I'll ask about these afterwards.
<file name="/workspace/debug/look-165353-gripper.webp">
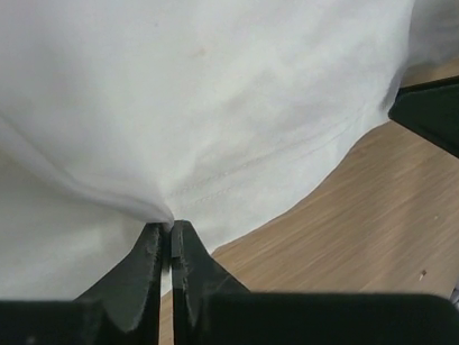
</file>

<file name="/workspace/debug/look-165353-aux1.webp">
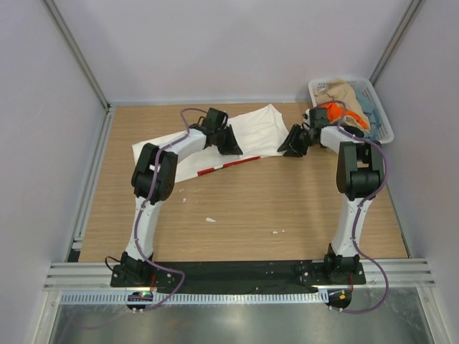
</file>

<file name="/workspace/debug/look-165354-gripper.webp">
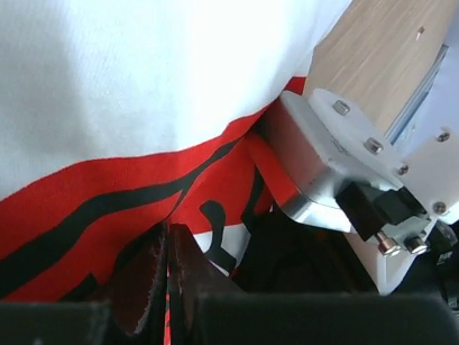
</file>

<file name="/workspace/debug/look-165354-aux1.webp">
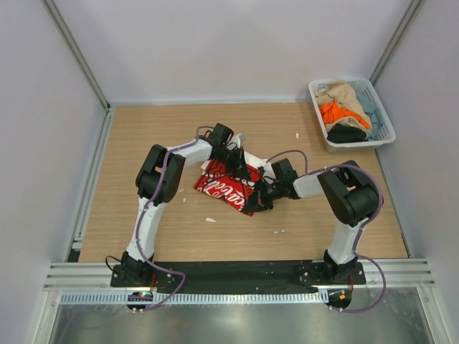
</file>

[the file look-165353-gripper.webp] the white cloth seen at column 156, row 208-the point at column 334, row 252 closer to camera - the white cloth seen at column 156, row 208
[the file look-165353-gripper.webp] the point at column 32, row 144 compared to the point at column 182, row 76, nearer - the point at column 32, row 144
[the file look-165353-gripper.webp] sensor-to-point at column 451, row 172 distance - 44.4 cm
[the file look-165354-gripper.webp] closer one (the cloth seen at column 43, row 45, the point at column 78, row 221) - the cloth seen at column 43, row 45
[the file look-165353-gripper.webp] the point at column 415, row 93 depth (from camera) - 23.3 cm
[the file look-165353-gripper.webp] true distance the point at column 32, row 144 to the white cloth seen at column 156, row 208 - 4.6 cm
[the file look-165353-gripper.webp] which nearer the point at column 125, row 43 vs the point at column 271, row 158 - the point at column 125, row 43
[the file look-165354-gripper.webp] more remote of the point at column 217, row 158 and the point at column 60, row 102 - the point at column 217, row 158
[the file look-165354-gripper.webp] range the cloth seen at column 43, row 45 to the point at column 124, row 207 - 5.2 cm
